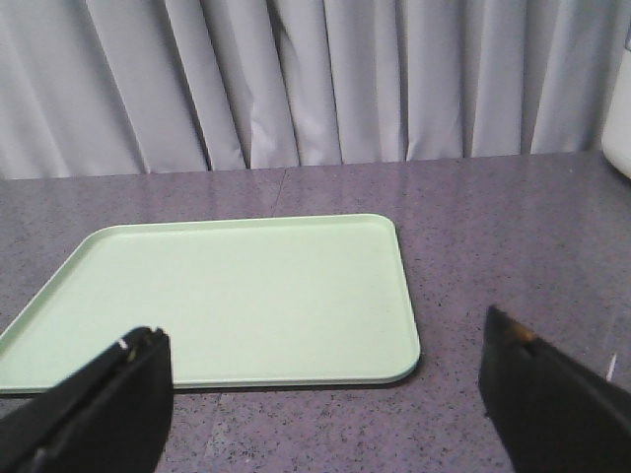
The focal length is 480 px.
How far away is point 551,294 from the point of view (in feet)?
1.517

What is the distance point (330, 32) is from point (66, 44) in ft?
1.282

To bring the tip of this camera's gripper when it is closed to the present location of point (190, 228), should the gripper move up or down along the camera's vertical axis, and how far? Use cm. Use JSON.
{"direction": "up", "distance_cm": 2.8}

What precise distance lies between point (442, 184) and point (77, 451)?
0.663m

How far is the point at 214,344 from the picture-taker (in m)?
0.429

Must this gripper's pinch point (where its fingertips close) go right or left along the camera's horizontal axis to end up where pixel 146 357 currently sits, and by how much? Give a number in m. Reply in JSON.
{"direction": "left", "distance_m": 0.037}

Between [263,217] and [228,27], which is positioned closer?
[263,217]

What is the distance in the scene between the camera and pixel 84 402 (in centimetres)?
8.1

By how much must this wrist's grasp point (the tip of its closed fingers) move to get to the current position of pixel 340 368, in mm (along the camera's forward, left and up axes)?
(279, -20, -84)

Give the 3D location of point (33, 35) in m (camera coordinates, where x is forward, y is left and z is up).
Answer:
(0.717, 0.409, 0.277)

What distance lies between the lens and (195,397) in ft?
1.268

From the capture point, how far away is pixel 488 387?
0.111m

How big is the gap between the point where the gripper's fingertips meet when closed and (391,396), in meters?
0.279

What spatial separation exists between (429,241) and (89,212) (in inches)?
19.03

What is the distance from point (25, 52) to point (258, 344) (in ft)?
1.992

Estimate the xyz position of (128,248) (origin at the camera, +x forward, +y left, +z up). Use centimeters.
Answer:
(59.5, 22.4, -2.9)

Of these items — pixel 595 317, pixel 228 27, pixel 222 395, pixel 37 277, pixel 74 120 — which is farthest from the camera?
pixel 74 120

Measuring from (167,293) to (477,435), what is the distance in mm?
319

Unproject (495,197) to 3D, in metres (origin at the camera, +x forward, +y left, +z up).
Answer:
(0.647, -0.243, 0.036)

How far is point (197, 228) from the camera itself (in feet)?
2.029

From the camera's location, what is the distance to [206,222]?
617 mm

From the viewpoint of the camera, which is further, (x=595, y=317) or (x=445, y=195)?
(x=445, y=195)

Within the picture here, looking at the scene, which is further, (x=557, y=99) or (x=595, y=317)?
(x=557, y=99)

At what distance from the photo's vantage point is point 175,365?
0.413m

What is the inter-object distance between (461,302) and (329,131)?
0.397 metres

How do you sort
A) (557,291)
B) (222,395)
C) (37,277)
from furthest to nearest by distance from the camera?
1. (37,277)
2. (557,291)
3. (222,395)

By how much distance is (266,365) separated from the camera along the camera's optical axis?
40.4 centimetres
